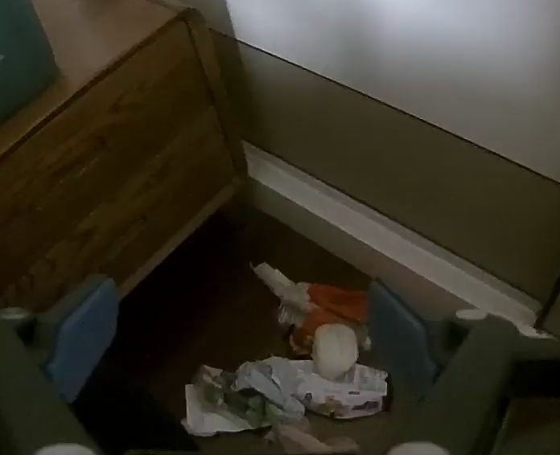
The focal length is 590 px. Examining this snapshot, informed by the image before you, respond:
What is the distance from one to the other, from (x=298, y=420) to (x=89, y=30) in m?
0.914

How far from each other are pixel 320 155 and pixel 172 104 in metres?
0.365

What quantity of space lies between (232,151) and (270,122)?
0.376 feet

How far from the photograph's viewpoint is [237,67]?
52.44 inches

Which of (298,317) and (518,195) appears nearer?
(518,195)

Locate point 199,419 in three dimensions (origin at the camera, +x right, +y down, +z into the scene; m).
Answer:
(-0.177, 0.435, 1.360)

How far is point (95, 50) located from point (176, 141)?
0.286 m

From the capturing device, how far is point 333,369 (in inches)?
53.07

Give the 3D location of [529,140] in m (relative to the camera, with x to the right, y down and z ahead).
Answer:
(0.398, -0.130, 0.936)

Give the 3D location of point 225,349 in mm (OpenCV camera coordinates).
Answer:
(-126, 291, 1468)

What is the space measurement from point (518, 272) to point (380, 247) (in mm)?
325

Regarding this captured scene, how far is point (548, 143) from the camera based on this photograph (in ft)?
2.989

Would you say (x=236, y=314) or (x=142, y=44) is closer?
(x=142, y=44)

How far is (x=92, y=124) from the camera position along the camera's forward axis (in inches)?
42.33

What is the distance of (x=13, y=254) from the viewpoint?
108.2cm

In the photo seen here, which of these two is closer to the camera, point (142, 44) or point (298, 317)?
point (142, 44)

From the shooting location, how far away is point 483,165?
3.462 feet

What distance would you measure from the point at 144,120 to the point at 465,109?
60.1 cm

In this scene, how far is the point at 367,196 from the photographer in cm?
139.6

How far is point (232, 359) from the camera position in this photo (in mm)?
1453

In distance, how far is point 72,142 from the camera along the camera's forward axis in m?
1.061
